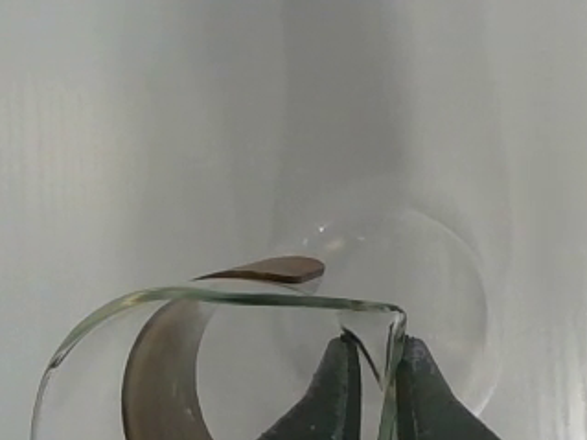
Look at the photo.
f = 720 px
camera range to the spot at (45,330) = 30 cm
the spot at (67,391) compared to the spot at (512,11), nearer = The spot at (512,11)
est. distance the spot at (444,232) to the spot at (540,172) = 4 cm
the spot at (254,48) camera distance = 28 cm
